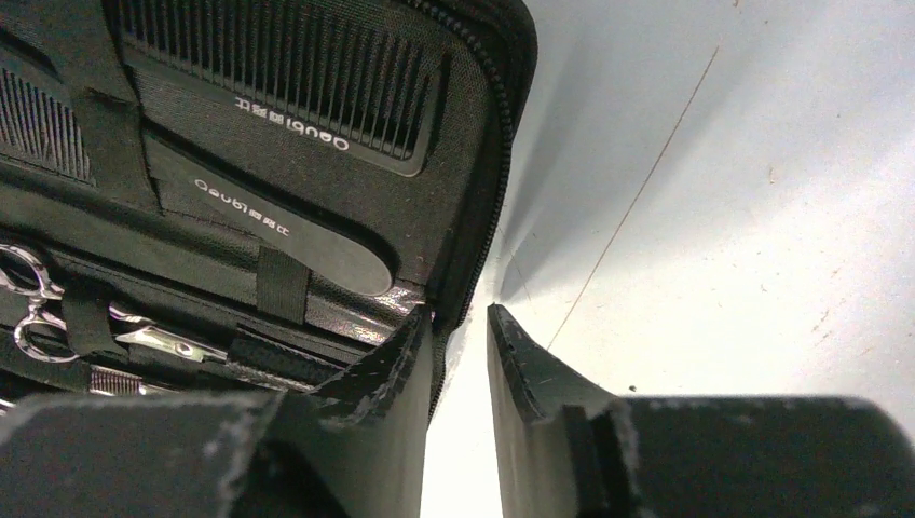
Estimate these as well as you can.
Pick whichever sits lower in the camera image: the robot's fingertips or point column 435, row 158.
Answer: the robot's fingertips
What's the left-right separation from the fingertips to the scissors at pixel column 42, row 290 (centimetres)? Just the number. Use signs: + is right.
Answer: -15.7
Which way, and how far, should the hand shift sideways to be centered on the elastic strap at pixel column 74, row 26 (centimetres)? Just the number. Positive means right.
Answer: -9.4
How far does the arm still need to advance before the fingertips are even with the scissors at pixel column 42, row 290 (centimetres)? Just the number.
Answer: 1.9
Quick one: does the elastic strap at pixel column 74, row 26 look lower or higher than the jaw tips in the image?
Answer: higher
